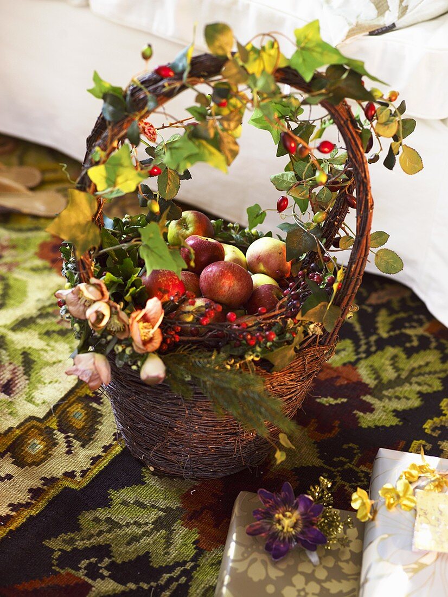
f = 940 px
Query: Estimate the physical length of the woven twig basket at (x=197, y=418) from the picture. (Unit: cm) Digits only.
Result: 51.0
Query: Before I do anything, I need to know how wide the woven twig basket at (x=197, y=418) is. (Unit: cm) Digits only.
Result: 31.9
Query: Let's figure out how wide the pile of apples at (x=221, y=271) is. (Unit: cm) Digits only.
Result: 18.4
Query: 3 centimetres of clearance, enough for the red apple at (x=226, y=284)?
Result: no
